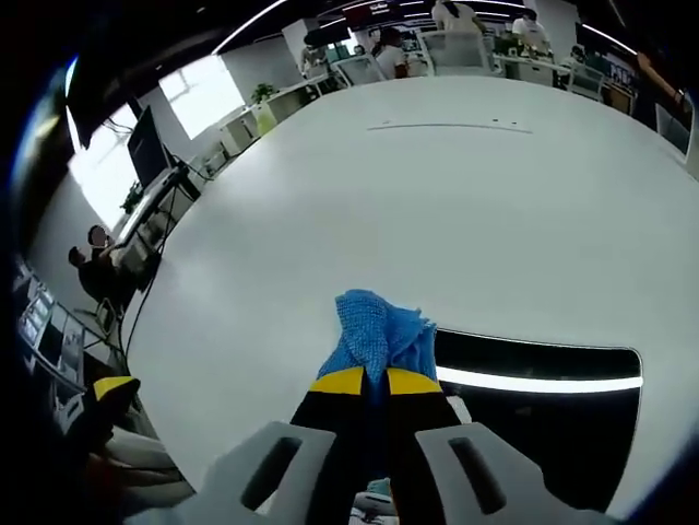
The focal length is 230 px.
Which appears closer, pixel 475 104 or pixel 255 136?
pixel 475 104

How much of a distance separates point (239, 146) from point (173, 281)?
441.2cm

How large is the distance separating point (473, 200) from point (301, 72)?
4711 millimetres

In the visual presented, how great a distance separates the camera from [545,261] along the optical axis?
0.460 ft

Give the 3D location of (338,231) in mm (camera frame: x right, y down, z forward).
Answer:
(-24, -35, 228)

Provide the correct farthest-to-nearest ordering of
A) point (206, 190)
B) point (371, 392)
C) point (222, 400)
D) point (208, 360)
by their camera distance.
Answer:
1. point (206, 190)
2. point (208, 360)
3. point (222, 400)
4. point (371, 392)

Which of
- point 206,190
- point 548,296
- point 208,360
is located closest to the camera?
point 548,296

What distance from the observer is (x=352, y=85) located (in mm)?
1546

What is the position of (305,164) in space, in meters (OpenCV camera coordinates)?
(-0.097, -0.176, 0.363)

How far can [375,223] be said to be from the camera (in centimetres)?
21.9

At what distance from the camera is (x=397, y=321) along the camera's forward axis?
0.391ft

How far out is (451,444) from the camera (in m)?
0.052

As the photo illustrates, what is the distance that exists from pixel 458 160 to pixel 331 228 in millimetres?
179

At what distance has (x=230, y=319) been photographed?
0.660 ft

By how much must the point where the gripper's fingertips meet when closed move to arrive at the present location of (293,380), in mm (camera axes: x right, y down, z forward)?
(-61, 28, 21)

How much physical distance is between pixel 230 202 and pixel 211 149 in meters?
4.558

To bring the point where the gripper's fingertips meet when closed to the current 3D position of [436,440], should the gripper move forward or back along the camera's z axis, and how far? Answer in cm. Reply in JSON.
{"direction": "back", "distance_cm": 7.5}

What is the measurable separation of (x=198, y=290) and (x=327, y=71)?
4.260 m

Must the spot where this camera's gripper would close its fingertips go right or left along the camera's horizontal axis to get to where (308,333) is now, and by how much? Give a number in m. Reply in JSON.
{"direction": "left", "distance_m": 0.052}

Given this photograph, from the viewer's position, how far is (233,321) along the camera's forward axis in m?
0.199

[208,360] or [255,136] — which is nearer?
[208,360]

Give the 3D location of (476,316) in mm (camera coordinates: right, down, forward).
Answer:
(77, 34, 138)

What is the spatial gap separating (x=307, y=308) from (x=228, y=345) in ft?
0.299

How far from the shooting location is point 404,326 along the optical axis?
0.118 metres

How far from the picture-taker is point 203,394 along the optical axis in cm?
15.7

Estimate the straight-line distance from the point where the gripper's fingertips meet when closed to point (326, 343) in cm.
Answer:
4.9
